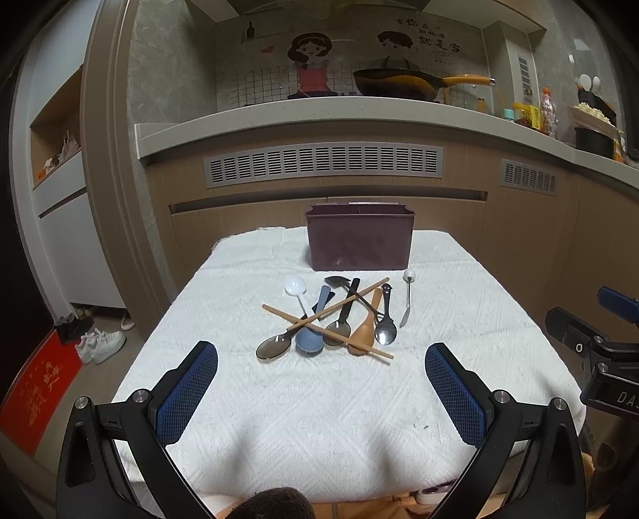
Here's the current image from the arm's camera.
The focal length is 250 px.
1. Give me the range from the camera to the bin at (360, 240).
The bin at (360, 240) sits about 40.5 centimeters away.
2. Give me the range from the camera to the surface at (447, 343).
The surface at (447, 343) sits about 26.3 centimeters away.
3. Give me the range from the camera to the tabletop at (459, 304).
The tabletop at (459, 304) sits about 32.9 centimeters away.
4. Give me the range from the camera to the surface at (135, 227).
The surface at (135, 227) sits about 49.6 centimeters away.
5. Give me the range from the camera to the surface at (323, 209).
The surface at (323, 209) sits about 45.5 centimeters away.
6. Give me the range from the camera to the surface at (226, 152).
The surface at (226, 152) sits about 51.0 centimeters away.
